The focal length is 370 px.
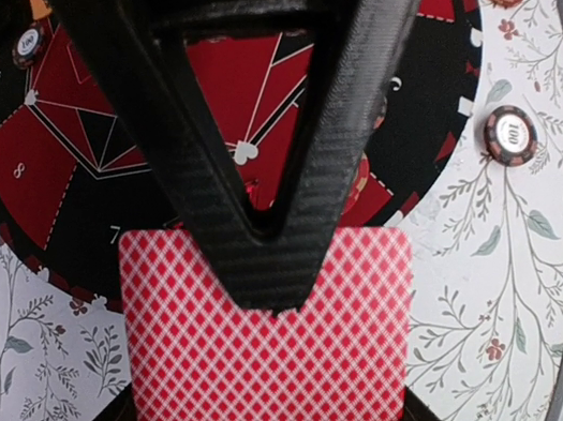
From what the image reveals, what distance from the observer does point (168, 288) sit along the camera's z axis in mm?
73

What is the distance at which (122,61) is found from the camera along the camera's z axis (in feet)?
0.157

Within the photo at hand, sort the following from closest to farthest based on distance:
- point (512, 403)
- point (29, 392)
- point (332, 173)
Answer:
point (332, 173), point (512, 403), point (29, 392)

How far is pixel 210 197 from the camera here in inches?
2.41

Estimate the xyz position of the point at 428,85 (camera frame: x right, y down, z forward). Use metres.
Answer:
(0.100, -0.085, 0.225)

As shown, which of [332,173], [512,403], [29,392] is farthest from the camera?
[29,392]

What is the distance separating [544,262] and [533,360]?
73mm

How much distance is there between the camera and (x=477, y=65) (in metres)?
0.221

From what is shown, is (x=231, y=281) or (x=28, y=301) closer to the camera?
(x=231, y=281)

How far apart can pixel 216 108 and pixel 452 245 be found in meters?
0.182

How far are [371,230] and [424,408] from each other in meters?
0.046

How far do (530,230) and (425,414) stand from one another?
205mm

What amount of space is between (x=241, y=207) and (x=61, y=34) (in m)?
0.307

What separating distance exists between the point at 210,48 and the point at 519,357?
1.036 feet

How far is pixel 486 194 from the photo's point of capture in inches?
8.68

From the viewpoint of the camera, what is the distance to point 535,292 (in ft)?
0.703

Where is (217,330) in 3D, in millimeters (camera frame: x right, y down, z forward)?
(-13, 25, 73)

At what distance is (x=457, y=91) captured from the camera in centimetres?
22.3

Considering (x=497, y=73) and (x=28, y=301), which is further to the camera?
(x=28, y=301)

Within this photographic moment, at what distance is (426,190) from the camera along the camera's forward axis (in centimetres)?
22.3

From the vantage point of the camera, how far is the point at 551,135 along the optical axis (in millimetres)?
216

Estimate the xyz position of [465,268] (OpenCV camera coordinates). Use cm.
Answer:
(12.3, 3.8, 22.1)

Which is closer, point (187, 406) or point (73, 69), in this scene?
point (187, 406)
